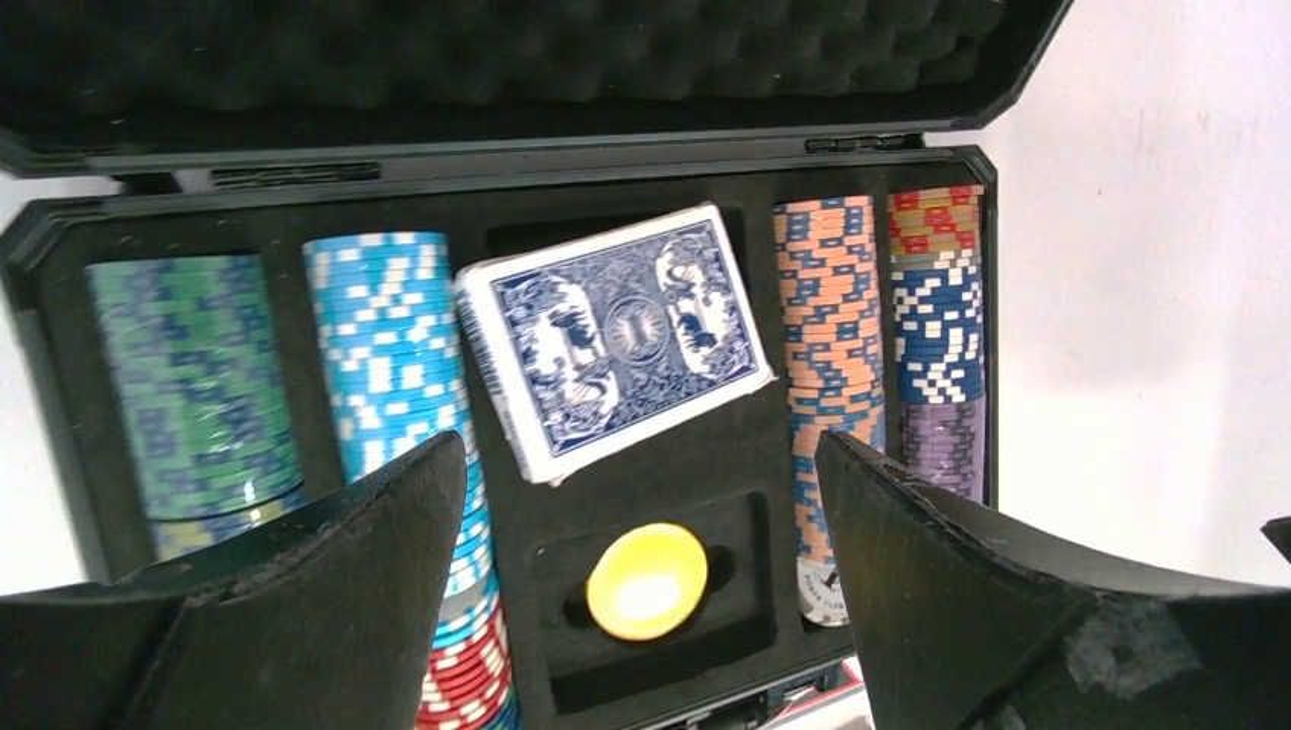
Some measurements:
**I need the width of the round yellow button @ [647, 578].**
4.9 centimetres.

